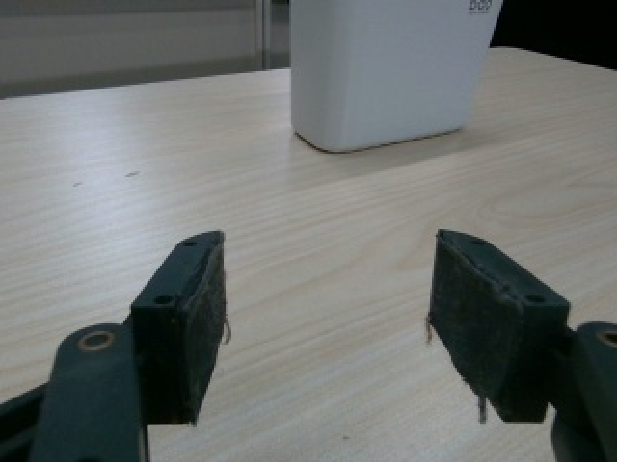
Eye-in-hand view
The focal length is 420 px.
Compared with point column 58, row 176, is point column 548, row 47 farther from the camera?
Yes
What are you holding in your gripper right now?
Nothing, the gripper is empty.
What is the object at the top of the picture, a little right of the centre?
A white container.
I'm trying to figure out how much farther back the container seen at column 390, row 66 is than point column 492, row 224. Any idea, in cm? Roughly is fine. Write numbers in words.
Four centimetres
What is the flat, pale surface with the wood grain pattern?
It is a light wooden tabletop.
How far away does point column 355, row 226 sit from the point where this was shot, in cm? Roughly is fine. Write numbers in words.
Twenty-three centimetres
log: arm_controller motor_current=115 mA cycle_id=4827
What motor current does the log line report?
The log line reports a motor current of 115 mA.
